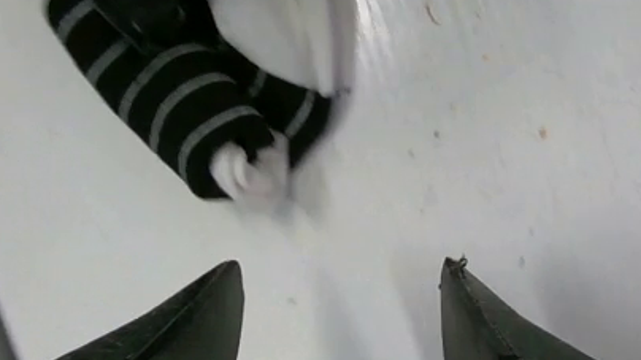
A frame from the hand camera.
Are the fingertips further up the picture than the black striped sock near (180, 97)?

No.

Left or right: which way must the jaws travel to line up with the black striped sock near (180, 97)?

It's left for the black striped sock near (180, 97).

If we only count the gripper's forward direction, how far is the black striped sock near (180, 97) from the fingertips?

Around 65 mm forward.

